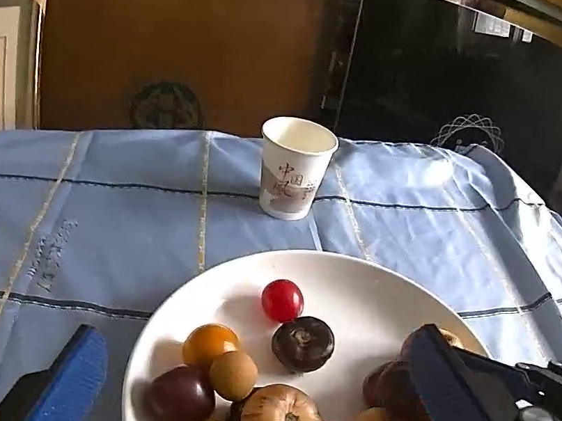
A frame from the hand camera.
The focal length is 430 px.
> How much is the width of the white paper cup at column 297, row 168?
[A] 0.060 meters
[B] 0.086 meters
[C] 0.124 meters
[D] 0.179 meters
[A]
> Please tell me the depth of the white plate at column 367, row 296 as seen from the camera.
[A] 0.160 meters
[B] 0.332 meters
[B]
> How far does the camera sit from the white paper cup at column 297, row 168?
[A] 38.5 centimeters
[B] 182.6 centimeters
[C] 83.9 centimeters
[A]
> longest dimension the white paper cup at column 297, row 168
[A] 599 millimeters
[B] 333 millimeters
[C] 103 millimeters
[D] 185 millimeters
[C]
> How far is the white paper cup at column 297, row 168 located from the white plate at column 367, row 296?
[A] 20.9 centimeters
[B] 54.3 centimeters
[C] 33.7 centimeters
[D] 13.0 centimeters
[D]
